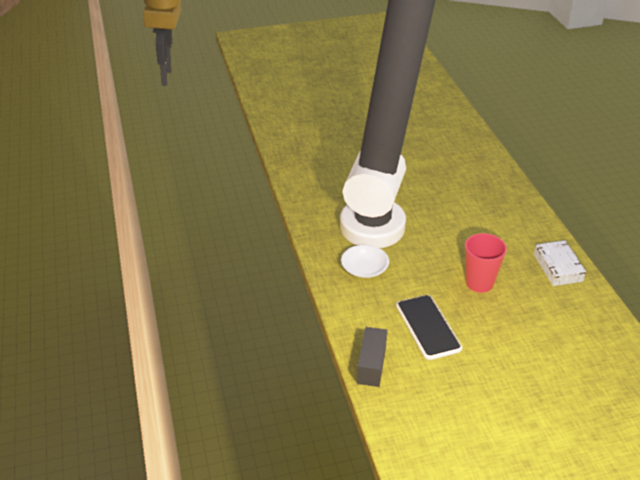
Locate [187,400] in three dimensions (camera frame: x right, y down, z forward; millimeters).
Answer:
(-402, 486, 2529)

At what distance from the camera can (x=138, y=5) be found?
15.171 feet

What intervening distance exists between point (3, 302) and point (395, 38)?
1968 millimetres

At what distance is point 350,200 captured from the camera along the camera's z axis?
63.89 inches

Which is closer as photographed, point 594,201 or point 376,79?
point 376,79

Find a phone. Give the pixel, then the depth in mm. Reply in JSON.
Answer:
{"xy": [428, 327], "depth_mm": 1499}

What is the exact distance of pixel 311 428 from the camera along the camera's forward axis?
8.038ft

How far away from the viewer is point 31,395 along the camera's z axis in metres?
2.544

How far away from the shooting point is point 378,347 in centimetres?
141.3

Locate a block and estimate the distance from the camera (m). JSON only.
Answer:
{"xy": [372, 357], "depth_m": 1.396}

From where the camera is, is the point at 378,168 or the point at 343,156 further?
the point at 343,156

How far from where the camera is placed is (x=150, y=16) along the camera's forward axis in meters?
1.507

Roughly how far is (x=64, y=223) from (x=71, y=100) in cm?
91.4

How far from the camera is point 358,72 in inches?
87.34

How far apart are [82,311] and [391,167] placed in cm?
159.6

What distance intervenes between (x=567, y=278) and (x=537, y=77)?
263.6 cm

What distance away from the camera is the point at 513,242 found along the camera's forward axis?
5.544 feet

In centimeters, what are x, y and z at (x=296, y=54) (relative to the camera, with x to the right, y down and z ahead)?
(-6.5, -51.0, 229.5)

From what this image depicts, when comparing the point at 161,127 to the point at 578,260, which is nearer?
the point at 578,260
